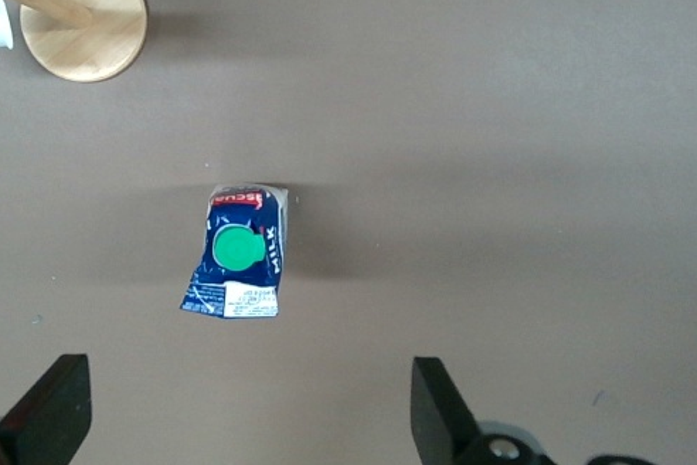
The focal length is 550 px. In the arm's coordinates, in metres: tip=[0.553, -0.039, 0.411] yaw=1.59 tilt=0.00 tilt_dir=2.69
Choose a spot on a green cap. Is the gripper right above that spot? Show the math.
Green cap: pixel (238, 247)
Where the gripper would land: (271, 233)
Offset right in the picture ≈ -0.023 m
Offset up in the picture ≈ -0.002 m
Picture right, in the arm's axes = (cos(yaw), sin(yaw)) = (cos(1.59), sin(1.59)) = (-0.019, 1.000)
Picture up, in the arm's axes = (-sin(yaw), cos(yaw)) = (-1.000, -0.019)
Move = offset right × picture right + offset up × picture up = -0.023 × (-0.019, 1.000) + (-0.002) × (-1.000, -0.019) = (0.002, -0.023) m
Goal = tip + move = (0.553, -0.039) + (0.002, -0.023) = (0.555, -0.062) m
Length of the move = √(0.002² + (-0.023)²) = 0.023 m
Lined up (within 0.02 m)? 0.023 ≥ 0.02, so no
